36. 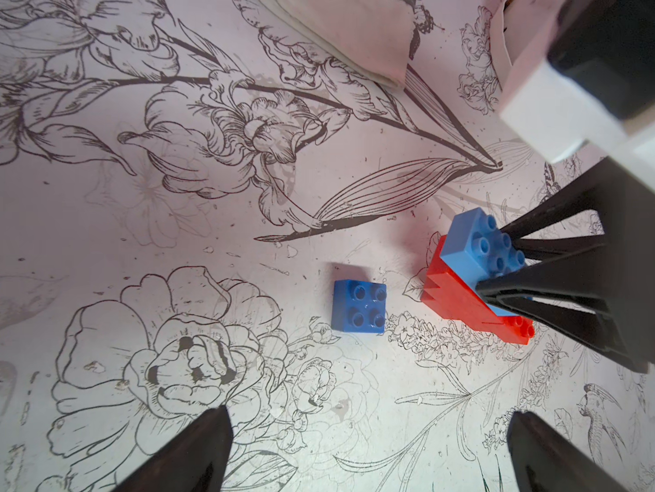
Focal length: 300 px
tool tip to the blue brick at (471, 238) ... 10.9 centimeters.
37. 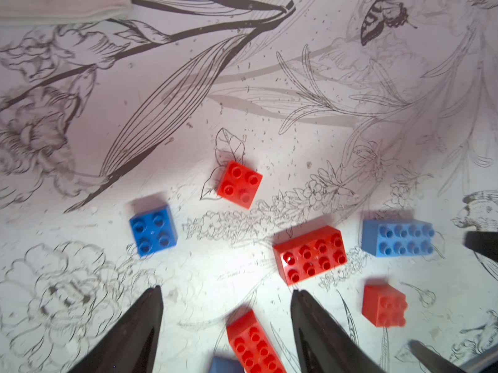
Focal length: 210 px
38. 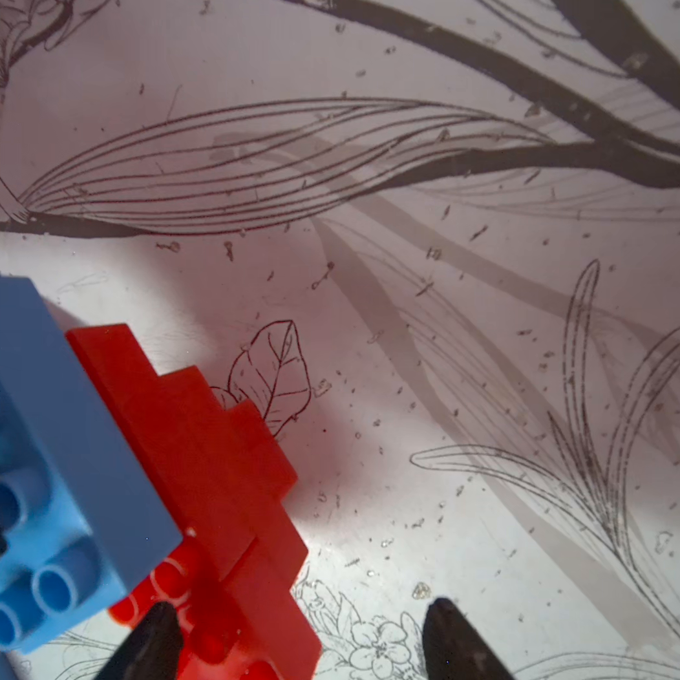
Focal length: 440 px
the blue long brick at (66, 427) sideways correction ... 4.6 centimeters to the left.
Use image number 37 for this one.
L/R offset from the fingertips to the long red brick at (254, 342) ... 2.4 centimeters to the right.
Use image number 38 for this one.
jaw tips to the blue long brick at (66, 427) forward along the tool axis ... 0.8 centimeters.
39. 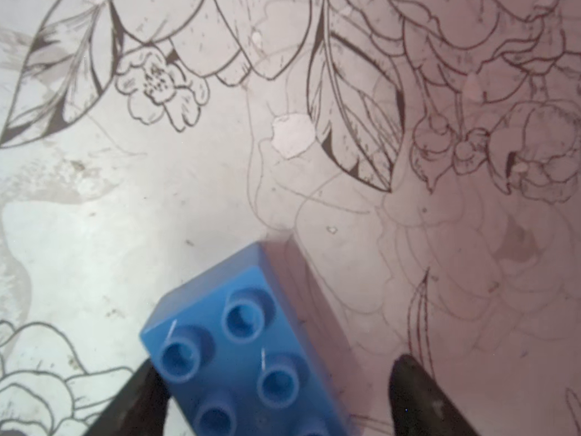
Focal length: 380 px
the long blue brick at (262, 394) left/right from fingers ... 0.4 centimeters to the left.
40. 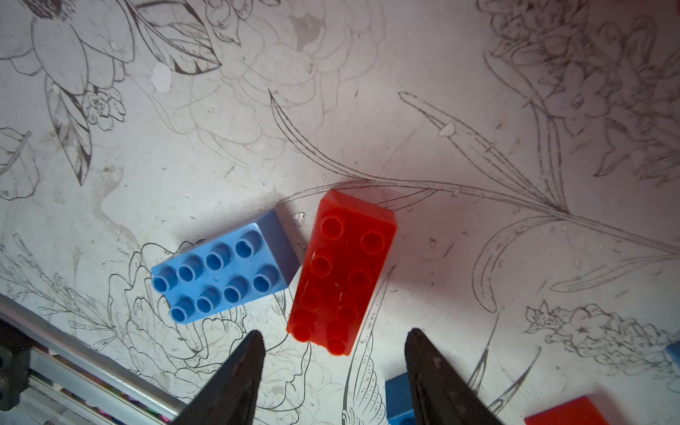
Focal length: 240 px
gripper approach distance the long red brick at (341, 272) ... 1.5 centimeters.
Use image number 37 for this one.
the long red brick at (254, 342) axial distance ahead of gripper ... 4.8 centimeters.
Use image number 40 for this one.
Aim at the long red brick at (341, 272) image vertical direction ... Up.
